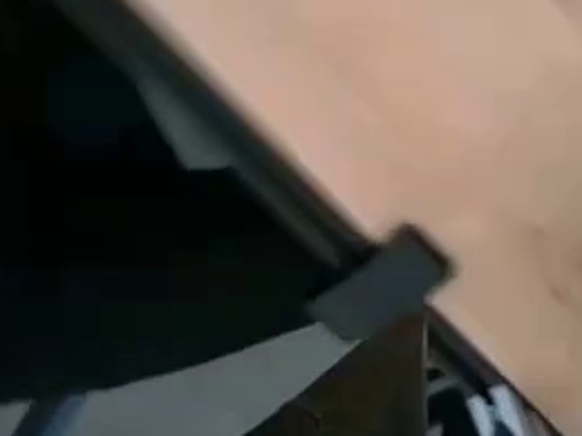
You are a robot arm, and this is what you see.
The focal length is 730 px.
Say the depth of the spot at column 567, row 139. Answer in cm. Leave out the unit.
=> 21.6
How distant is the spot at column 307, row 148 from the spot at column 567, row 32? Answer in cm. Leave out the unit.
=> 9.5
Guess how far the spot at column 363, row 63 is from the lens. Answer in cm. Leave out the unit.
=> 22.7
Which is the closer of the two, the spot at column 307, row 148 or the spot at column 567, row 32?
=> spot at column 567, row 32
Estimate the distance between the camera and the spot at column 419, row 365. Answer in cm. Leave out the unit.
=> 8.7
